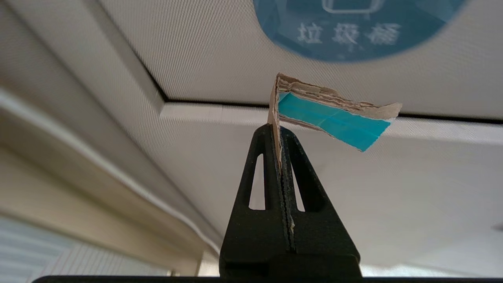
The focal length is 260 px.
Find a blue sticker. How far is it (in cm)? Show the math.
Position in the image: (334, 30)
Edge pixels: (263, 30), (438, 30)
Span in the image = 438 − 263 = 175 px
Physical span ≈ 9.1 cm
Depth = focal length × physical span ÷ span in the image = 260 × 9.1 ÷ 175 = 13.5 cm
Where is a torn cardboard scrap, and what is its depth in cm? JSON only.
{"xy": [346, 123], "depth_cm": 11.6}
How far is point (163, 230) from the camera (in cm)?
43.3
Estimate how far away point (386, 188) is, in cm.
27.2
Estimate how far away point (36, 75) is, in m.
0.179
